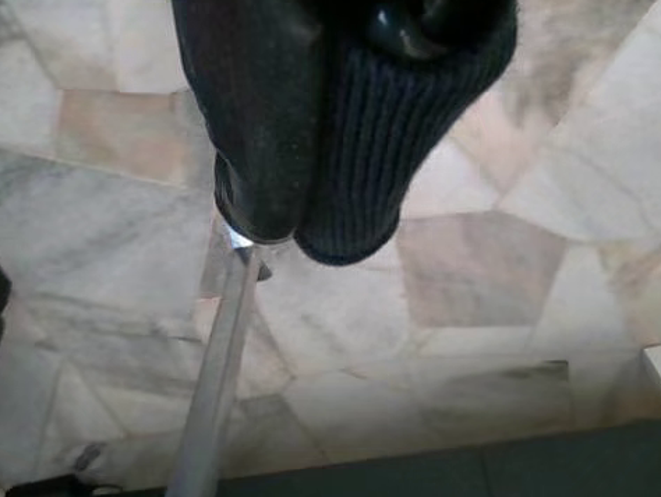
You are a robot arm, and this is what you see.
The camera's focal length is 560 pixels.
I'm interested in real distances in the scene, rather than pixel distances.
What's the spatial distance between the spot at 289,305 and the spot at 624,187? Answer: Roughly 55 centimetres
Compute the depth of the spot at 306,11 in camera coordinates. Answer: Roughly 8 centimetres
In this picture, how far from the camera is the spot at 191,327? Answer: Roughly 100 centimetres
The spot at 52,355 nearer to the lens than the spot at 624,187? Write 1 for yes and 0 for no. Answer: 0
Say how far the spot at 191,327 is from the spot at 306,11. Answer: Roughly 97 centimetres
